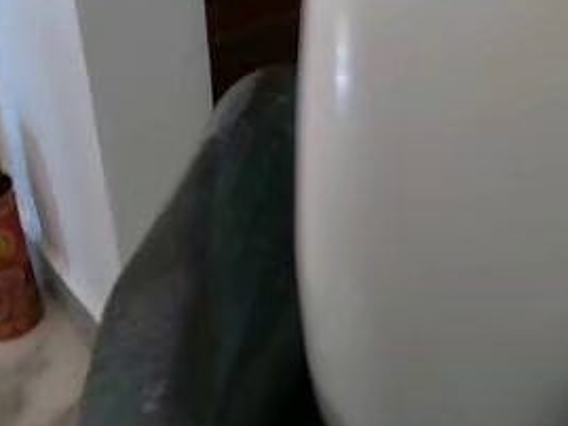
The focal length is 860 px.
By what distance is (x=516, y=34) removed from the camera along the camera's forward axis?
61mm

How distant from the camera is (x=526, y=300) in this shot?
6.8 cm

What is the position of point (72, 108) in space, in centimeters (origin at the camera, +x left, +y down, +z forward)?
(23.3, -11.6, 94.6)

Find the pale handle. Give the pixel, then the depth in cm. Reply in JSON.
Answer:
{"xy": [560, 49], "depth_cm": 6.0}

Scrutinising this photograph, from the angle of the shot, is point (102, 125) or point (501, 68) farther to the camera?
point (102, 125)

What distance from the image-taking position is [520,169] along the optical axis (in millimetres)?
65

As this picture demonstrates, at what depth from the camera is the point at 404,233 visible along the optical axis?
0.219 ft

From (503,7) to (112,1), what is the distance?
850 millimetres

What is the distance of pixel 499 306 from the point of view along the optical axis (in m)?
0.07

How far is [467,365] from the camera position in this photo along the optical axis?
7.0 cm

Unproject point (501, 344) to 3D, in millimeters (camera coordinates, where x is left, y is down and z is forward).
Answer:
(-17, 10, 70)

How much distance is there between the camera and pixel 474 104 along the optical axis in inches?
2.50

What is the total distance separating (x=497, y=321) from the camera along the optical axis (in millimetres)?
69
